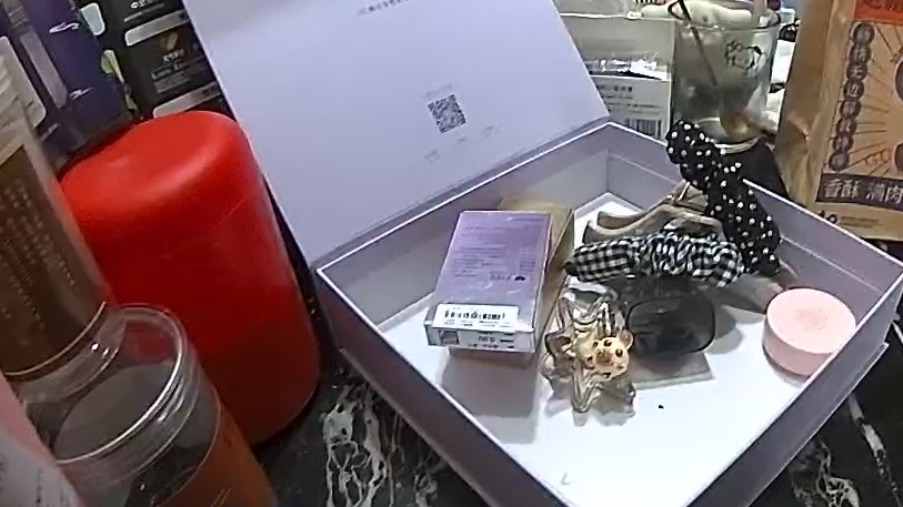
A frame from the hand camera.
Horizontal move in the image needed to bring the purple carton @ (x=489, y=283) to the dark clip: right.
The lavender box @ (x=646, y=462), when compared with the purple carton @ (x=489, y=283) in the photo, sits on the right.
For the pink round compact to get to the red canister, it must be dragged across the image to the left.
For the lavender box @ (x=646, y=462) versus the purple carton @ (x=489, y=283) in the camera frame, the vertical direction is down.
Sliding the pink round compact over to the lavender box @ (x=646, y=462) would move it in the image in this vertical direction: down.
